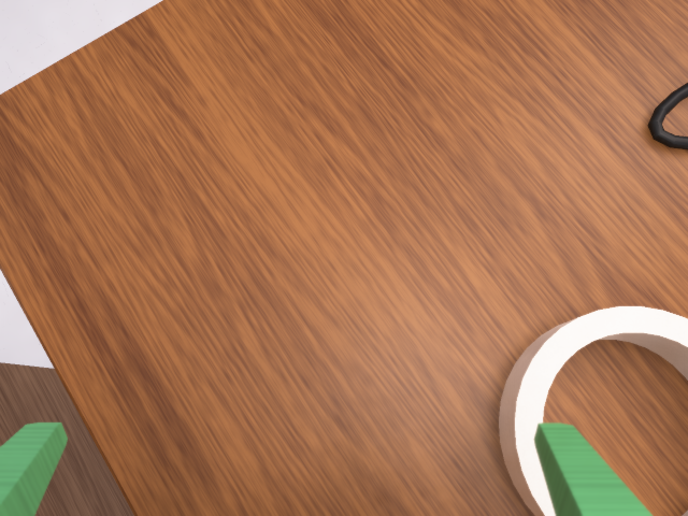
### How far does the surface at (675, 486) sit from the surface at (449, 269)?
About 124 millimeters

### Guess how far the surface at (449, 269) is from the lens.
About 243 millimeters

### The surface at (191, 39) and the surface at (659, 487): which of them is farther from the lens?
The surface at (191, 39)

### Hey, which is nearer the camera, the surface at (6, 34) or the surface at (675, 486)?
The surface at (675, 486)

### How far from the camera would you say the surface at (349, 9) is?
About 279 millimeters

